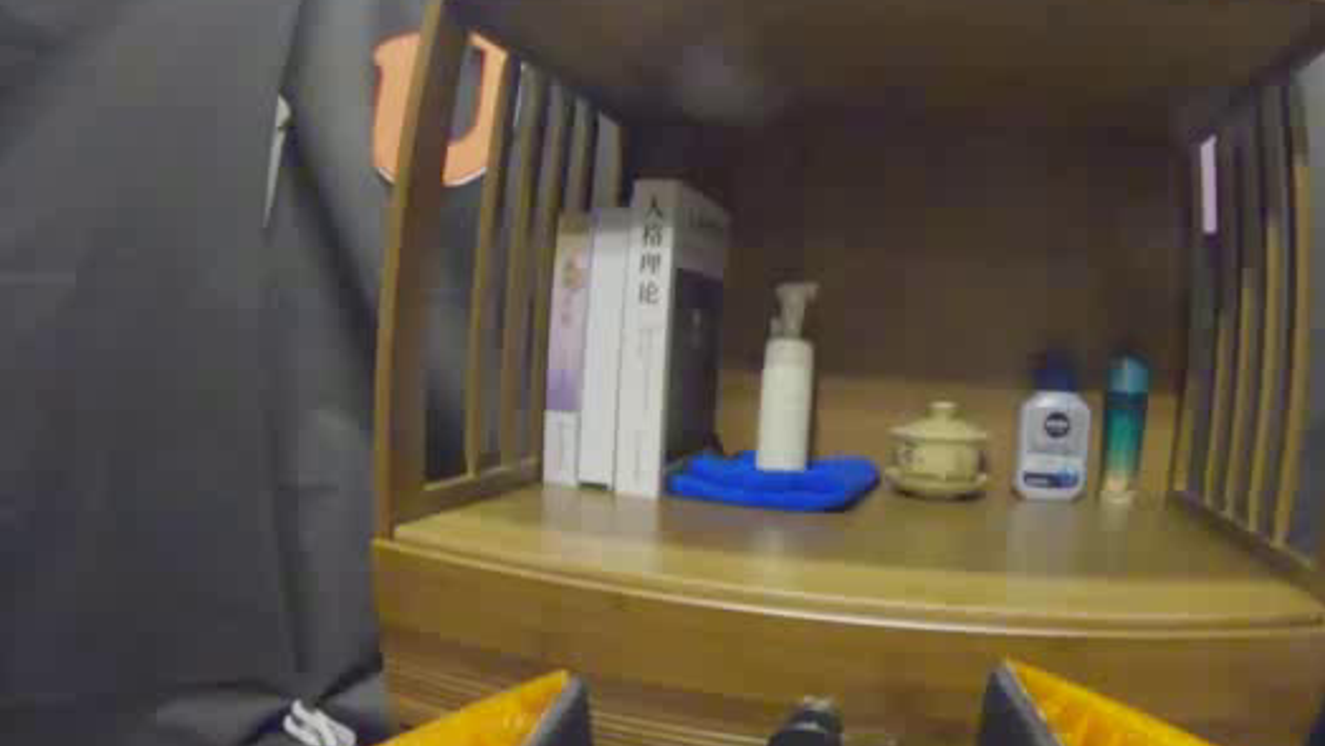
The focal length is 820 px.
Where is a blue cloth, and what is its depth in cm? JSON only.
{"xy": [802, 491], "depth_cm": 58.9}
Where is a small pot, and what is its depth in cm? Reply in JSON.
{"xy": [936, 471], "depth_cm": 63.2}
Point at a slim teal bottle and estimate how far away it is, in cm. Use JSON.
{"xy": [1129, 370], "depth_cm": 64.3}
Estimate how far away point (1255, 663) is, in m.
0.33
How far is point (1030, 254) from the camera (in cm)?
68.7
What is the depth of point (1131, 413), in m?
0.65
